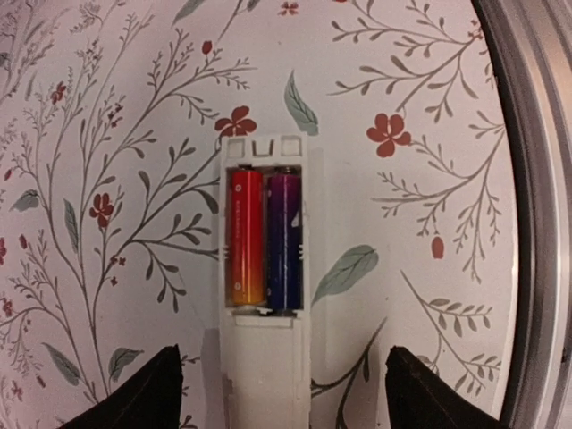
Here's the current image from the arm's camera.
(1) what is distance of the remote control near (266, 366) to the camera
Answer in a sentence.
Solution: The image puts the remote control near (266, 366) at a depth of 8.6 cm.
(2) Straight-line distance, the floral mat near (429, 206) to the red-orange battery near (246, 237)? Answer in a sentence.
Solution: The distance separating the floral mat near (429, 206) and the red-orange battery near (246, 237) is roughly 7.1 cm.
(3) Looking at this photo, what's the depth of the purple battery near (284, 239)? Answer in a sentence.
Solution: Looking through the camera, the purple battery near (284, 239) is about 9.3 cm away.
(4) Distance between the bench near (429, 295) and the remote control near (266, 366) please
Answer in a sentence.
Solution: The remote control near (266, 366) lies at a distance from the bench near (429, 295) of about 6.6 cm.
